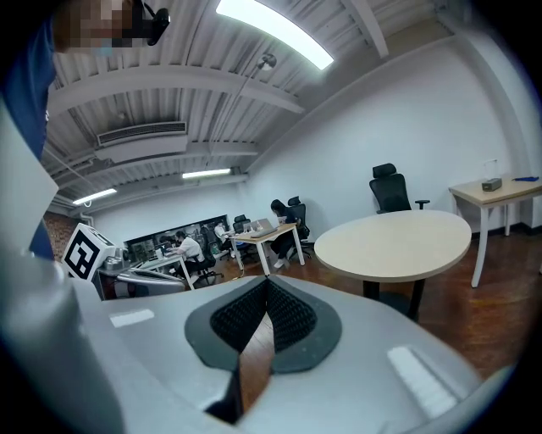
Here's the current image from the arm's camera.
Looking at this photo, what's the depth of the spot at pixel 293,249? 2.24 m
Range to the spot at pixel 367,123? 1.24 m
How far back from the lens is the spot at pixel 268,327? 0.88 m
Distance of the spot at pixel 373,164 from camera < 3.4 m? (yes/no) Yes
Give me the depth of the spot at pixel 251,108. 1.75 m
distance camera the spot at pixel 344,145 1.58 m
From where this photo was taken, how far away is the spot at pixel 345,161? 1.64 m
